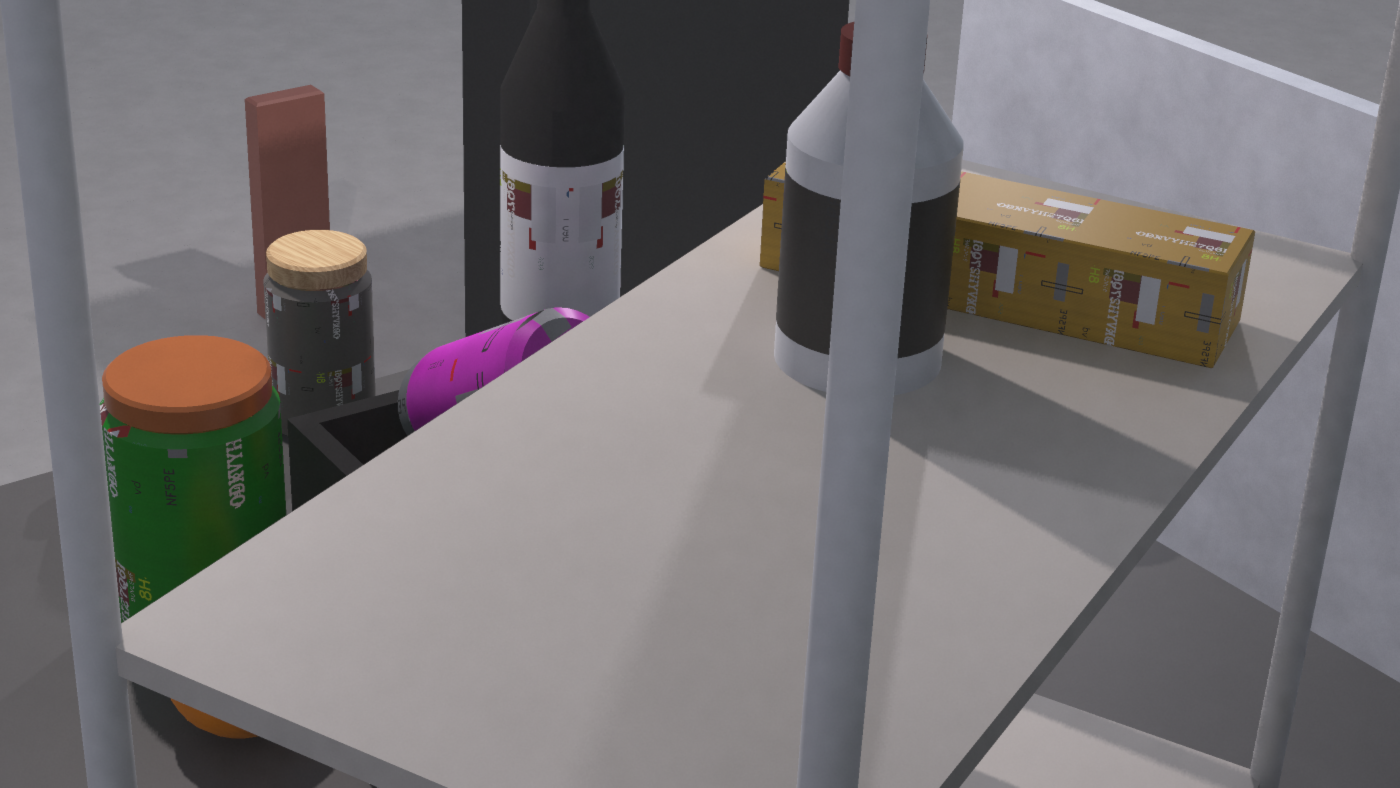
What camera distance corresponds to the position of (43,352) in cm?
58.9

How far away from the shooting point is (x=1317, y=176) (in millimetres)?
1387

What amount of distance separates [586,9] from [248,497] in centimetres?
39.3

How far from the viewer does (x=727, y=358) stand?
0.81 metres

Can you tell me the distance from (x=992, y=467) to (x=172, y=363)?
0.49m

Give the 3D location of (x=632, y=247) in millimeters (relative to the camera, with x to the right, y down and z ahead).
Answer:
(-89, -194, 2902)

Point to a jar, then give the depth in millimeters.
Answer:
(188, 459), 1053 millimeters

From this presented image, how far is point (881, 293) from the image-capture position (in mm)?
448

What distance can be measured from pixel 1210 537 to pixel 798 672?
0.96 metres

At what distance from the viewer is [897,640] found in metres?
0.66

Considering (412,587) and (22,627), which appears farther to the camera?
(22,627)

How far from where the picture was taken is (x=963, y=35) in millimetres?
1613

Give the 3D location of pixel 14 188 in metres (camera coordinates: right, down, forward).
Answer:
(-1.164, -0.349, 3.729)

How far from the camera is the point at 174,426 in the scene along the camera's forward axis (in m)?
1.05

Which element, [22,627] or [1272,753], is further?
[22,627]

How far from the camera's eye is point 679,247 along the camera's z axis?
2.95 m

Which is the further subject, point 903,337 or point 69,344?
point 903,337

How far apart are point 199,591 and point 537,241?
0.70 m
